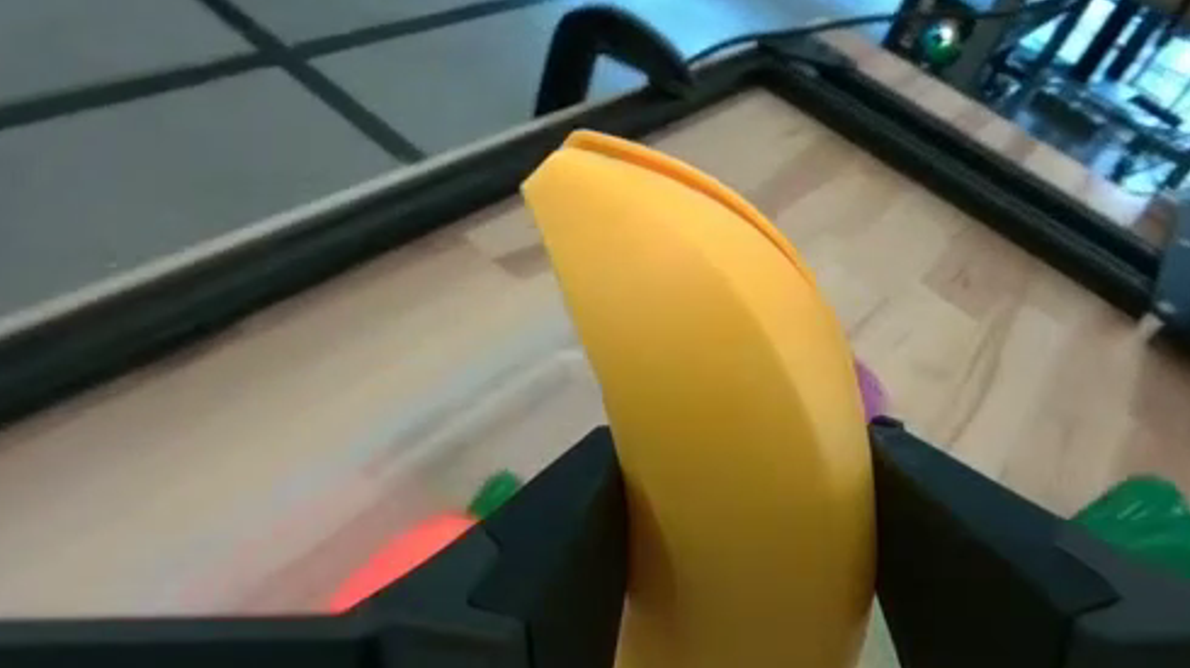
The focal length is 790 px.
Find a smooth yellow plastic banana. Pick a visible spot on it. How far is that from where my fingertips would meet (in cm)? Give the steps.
Where the fingertips would meet: at (741, 461), depth ≈ 11.0 cm
Smooth yellow plastic banana: at (705, 326), depth ≈ 7.7 cm
Forward = object depth − fingertip depth = 7.7 − 11.0 = -3.3 cm
Right of the fingertips ≈ -0.6 cm
Down from the fingertips ≈ -1.9 cm
Straight-line distance = √(forward² + right² + down²) = √((-3.3)² + (-0.6)² + (-1.9)²) = 3.9 cm
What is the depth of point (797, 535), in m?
0.081
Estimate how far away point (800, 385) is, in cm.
7.8
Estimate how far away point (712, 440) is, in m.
0.079
